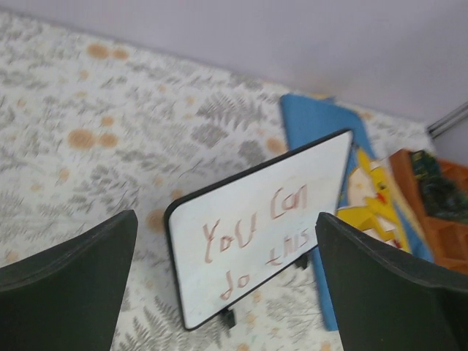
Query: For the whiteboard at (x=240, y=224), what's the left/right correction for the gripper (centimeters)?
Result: The sideways correction needed to align the end effector with the whiteboard at (x=240, y=224) is 1.2 centimeters to the right.
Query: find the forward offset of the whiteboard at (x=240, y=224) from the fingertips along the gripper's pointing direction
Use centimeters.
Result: Along where the gripper points, the separation between its tips and the whiteboard at (x=240, y=224) is 11.5 centimeters.
